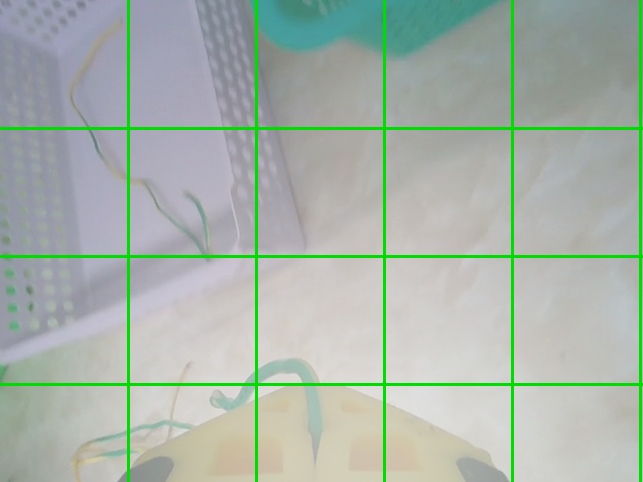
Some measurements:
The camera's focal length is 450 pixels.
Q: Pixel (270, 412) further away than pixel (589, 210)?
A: no
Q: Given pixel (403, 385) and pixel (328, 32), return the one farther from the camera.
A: pixel (403, 385)
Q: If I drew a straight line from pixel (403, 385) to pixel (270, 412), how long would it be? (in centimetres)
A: around 20.6 cm
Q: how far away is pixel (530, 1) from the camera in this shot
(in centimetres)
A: around 25.6 cm
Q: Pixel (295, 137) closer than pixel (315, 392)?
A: no
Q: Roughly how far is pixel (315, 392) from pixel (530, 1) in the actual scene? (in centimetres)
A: around 26.7 cm
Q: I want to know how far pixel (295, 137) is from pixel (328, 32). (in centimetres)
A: around 13.1 cm
